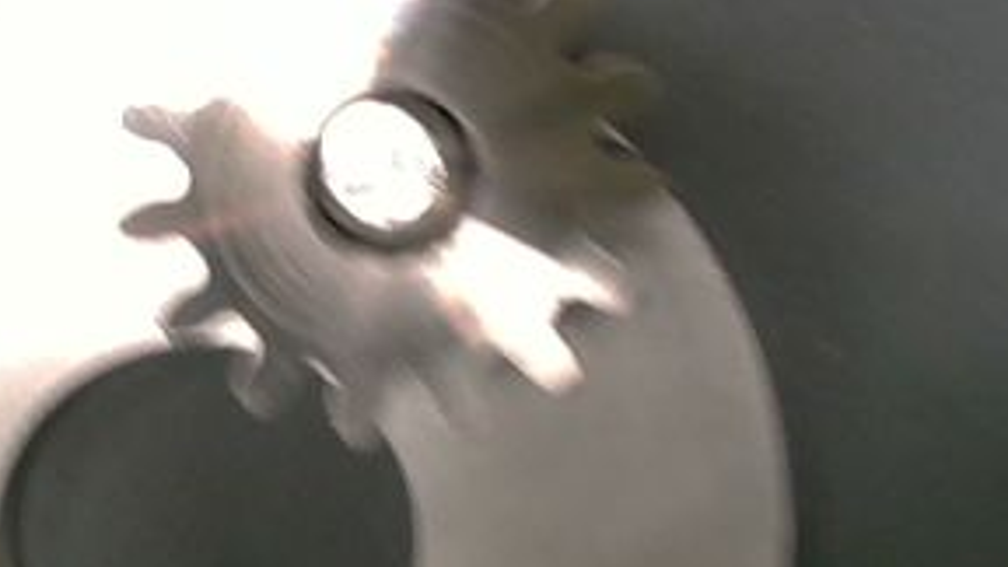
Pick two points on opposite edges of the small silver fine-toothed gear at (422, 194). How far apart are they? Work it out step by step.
Real size ≈ 3.9 cm
Opposite edges: (245, 81), (607, 313)
Size in pixels = √((607 − 245)² + (313 − 81)²) = 430 px
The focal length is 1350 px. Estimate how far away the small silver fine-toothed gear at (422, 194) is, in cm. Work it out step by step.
Depth = focal length × real size / size in pixels = 1350 × 3.9 / 430 = 12.2 cm
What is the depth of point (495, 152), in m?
0.12
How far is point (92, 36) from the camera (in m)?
0.15
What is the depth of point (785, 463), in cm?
16.0
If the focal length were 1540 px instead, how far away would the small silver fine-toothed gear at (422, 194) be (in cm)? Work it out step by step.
Depth = focal length × real size / size in pixels = 1540 × 3.9 / 430 = 14.0 cm
